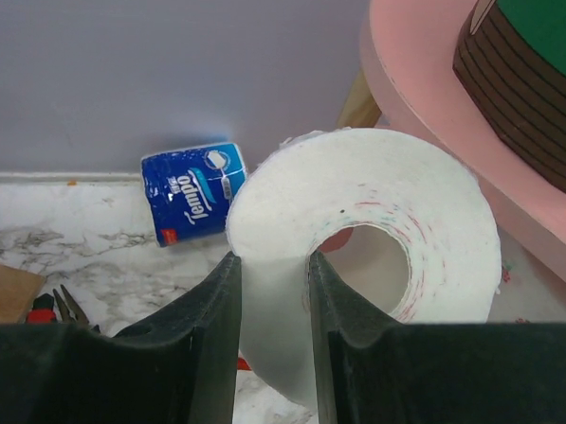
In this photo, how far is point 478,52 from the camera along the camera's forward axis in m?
0.145

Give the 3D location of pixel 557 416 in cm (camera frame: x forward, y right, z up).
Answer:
(2.8, 2.2, -1.6)

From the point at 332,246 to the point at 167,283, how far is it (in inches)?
13.55

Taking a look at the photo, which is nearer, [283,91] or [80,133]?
[283,91]

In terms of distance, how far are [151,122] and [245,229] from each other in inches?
13.49

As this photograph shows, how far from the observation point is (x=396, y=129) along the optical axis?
0.161m

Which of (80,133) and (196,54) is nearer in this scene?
(196,54)

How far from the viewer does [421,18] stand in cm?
17.2

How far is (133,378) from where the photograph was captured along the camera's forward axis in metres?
0.048

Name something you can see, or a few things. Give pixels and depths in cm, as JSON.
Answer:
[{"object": "top board", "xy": [415, 76], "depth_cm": 15.5}, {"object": "bare white paper towel roll", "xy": [366, 209], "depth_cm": 13.8}]

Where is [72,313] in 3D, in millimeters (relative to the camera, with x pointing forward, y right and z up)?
(422, -237, -115)

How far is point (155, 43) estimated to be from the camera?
1.115ft

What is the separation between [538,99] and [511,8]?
1.31 inches

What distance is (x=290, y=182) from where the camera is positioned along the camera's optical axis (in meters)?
0.137

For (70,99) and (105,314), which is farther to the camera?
(105,314)

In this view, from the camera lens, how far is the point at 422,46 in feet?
0.537

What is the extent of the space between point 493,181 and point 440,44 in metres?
0.071

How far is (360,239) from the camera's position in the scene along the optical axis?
6.20 inches
